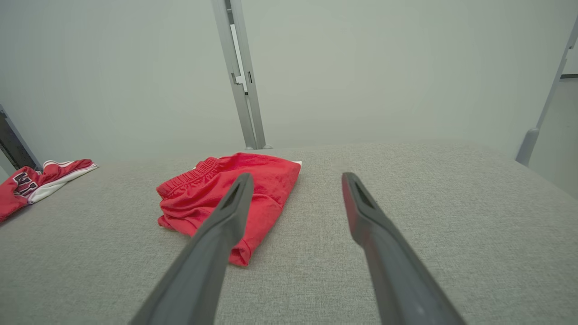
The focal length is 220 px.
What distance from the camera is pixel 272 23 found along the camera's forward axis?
645 mm

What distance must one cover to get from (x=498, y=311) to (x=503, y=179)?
0.756 ft

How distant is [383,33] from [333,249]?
0.65 metres

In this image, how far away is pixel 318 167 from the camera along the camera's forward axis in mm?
394

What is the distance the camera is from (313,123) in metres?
0.78

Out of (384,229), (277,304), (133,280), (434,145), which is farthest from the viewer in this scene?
(434,145)

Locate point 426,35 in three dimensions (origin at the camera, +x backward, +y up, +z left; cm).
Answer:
(-63.1, 36.3, -39.7)

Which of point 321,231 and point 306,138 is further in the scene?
point 306,138

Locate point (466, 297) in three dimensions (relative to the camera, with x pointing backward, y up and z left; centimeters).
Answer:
(-18.5, -11.8, -15.3)

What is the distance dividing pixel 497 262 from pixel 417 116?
633mm

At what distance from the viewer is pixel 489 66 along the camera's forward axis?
25.78 inches

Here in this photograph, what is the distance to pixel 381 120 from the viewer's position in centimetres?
75.7

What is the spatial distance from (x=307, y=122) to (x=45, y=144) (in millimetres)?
1099

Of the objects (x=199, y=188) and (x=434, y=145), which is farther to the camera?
(x=434, y=145)

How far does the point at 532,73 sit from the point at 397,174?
0.73m

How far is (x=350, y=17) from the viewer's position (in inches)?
24.55

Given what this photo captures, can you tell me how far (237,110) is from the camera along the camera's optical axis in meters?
0.78

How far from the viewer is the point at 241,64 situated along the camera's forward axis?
2.331 ft

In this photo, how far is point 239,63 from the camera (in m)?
0.71

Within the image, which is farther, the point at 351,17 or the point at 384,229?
the point at 351,17

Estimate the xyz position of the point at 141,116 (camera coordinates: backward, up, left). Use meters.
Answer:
(-0.812, 0.166, 0.542)

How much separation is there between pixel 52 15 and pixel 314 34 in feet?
2.76

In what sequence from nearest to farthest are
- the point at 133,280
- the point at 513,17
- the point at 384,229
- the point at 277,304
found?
1. the point at 384,229
2. the point at 277,304
3. the point at 133,280
4. the point at 513,17
